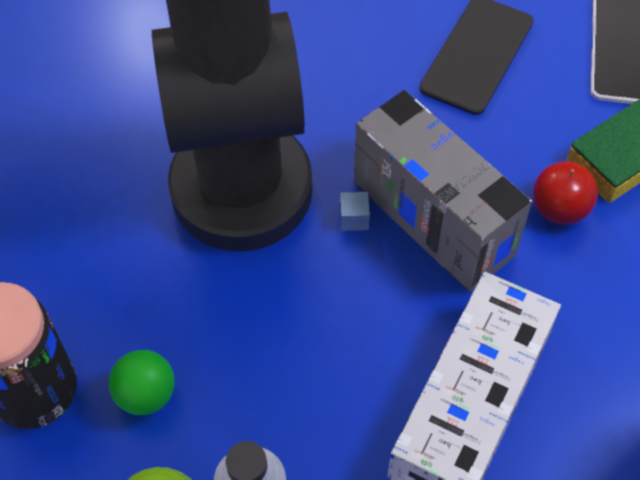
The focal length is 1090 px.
the ball at (x=141, y=382) → the block at (x=354, y=211) length	265mm
the point at (x=540, y=315) or the point at (x=381, y=57) in front	the point at (x=540, y=315)
the point at (x=447, y=54)-the box at (x=439, y=189) closer to camera	the box at (x=439, y=189)
